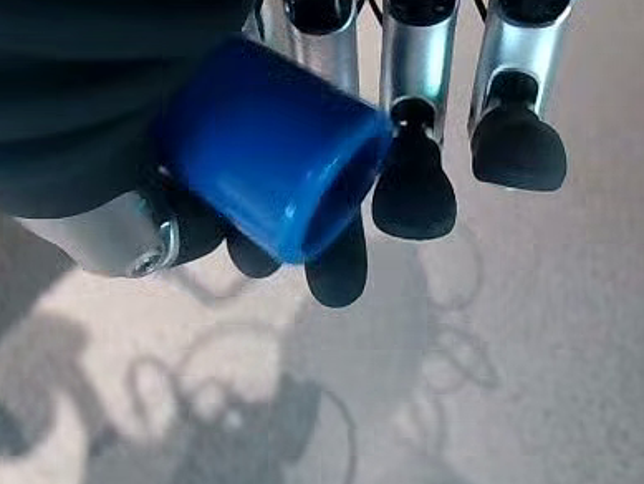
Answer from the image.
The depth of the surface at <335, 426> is 37.2 centimetres.
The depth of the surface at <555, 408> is 38.3 centimetres.
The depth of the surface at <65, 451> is 35.3 centimetres.
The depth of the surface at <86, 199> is 7.5 centimetres.
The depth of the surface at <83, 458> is 35.2 centimetres.
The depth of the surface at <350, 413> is 37.6 centimetres.
